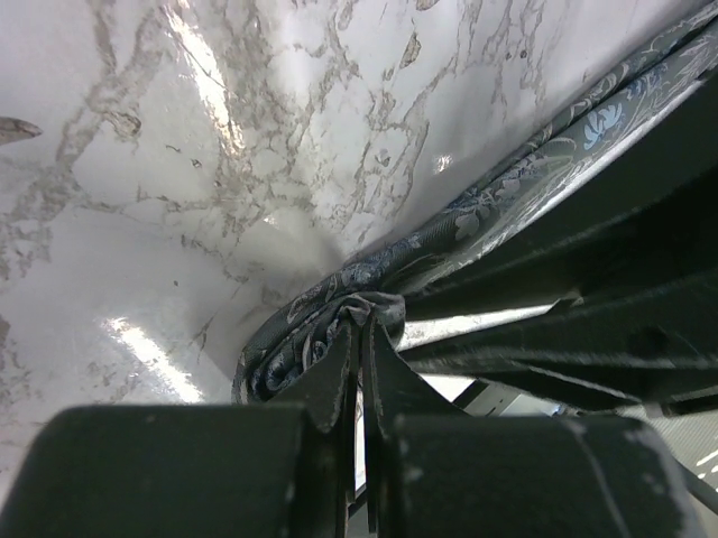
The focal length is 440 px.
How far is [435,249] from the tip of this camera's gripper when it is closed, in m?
0.041

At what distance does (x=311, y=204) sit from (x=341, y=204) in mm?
12

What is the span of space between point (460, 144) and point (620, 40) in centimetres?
10.4

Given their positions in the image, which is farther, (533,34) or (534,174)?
(534,174)

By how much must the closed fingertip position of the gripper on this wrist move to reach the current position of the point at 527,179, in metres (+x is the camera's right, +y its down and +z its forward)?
(0.068, -0.056, 0.031)

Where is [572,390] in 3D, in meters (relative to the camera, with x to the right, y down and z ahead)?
(0.072, 0.042, 0.152)

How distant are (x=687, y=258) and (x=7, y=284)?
146 mm

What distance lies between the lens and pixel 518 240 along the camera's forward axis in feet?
0.433

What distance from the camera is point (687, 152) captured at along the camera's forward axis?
0.099 m

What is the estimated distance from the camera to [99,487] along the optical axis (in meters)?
0.031

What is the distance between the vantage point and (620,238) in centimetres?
11.6

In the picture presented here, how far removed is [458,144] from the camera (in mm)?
155

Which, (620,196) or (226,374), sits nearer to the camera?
(620,196)

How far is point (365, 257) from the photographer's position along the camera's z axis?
156 mm

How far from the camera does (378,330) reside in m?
0.127

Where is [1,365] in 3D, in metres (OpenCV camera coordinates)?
(-0.076, 0.020, 0.091)

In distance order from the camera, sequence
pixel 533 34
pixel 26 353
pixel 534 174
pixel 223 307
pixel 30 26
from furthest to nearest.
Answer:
pixel 534 174 → pixel 533 34 → pixel 223 307 → pixel 26 353 → pixel 30 26

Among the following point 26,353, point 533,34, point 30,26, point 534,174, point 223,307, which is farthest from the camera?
point 534,174

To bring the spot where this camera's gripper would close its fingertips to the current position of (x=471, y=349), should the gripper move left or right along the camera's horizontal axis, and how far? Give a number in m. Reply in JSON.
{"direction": "right", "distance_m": 0.035}

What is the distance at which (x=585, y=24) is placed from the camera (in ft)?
0.544

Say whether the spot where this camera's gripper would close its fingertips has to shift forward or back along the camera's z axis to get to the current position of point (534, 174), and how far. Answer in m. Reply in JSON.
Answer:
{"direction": "forward", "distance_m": 0.033}

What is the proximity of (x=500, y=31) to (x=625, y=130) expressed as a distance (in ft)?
0.363

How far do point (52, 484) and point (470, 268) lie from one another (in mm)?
125

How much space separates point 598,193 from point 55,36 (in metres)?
0.122

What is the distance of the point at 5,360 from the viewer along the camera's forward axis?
91 mm

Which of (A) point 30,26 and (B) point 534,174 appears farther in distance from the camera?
(B) point 534,174

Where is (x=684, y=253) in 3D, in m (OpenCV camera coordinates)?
(0.076, -0.004, 0.104)
